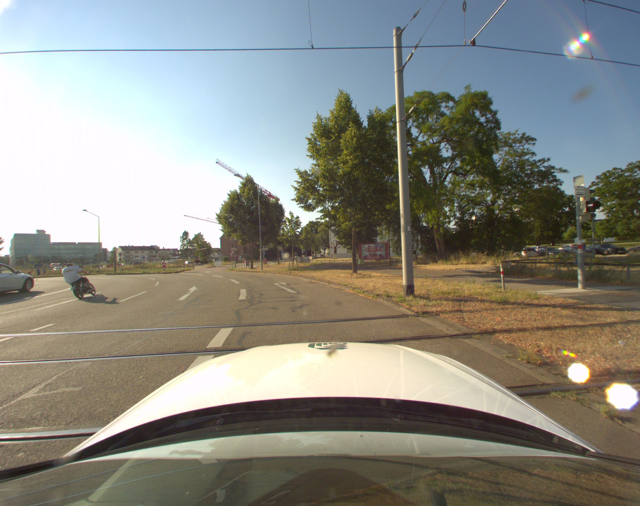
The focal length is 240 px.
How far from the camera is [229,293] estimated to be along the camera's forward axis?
10364mm

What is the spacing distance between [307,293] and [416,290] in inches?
166

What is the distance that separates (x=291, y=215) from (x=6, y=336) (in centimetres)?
2018

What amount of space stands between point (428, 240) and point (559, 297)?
24010 mm

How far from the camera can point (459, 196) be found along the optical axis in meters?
26.6

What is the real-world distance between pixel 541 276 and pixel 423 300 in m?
8.71

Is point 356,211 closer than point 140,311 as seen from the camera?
No

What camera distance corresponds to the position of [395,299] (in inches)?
294

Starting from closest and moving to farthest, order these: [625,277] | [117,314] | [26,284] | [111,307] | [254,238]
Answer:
1. [117,314]
2. [111,307]
3. [625,277]
4. [26,284]
5. [254,238]

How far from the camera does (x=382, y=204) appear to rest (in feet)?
42.2

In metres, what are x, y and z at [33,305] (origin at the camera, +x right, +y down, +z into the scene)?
(-10.89, 1.97, 8.95)

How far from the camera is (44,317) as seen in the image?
22.0 feet

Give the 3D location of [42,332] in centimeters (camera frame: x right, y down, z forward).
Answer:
(-630, 178, 535)

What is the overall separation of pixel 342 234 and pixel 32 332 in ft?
78.4

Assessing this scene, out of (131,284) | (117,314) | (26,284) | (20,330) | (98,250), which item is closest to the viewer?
(20,330)

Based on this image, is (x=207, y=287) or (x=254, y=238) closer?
(x=207, y=287)

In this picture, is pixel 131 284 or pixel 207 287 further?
pixel 131 284

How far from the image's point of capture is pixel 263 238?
29.4 metres

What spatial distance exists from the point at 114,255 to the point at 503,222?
4938cm

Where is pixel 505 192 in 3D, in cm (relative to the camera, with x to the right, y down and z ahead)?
(1727, -554, 2280)

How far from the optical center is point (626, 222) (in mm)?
44754

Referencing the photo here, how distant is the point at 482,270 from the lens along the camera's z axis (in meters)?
15.8

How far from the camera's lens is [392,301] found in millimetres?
7215
